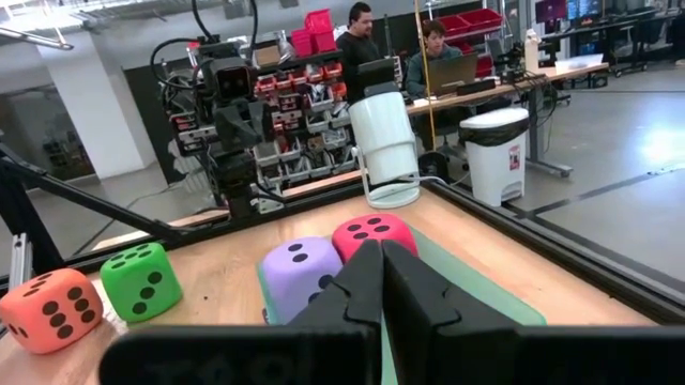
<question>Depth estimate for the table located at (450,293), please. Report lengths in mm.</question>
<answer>70 mm.</answer>
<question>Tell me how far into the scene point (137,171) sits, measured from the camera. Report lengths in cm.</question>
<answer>529.2 cm.</answer>
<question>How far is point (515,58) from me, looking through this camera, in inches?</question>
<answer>107.0 in.</answer>
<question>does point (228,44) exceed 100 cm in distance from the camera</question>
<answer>No.</answer>
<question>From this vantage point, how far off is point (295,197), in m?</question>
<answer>0.761 m.</answer>
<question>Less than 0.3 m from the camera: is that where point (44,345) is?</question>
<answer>No.</answer>
